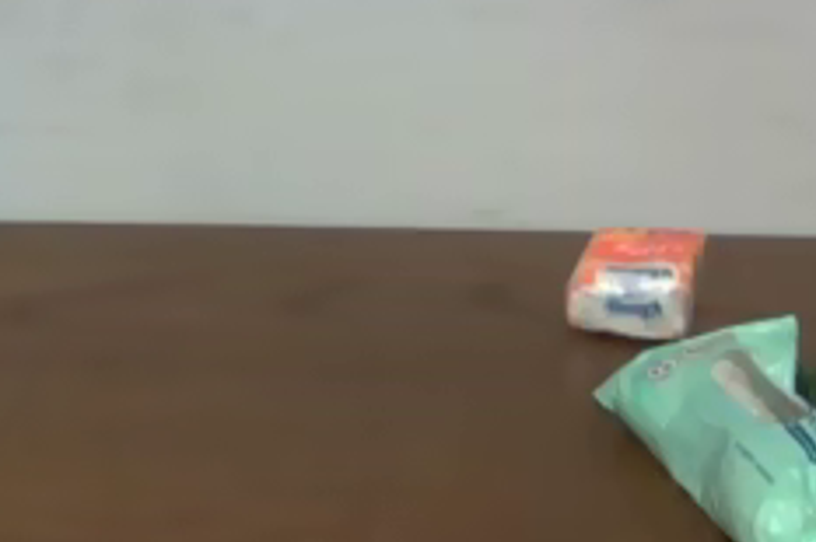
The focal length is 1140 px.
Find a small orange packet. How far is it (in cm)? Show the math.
Position in the image: (628, 281)
Endpoints: (575, 269), (692, 289)
Span in pixels = sqrt((692 - 575)^2 + (289 - 269)^2) = 119 px
Physical span: about 5.2 cm
Depth = focal length * physical span / span in pixels = 1140 * 5.2 / 119 = 49.8 cm
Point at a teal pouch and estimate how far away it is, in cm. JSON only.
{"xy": [789, 480], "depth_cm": 36.5}
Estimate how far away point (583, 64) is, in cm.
57.0
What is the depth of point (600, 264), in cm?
51.8
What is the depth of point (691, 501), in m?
0.41
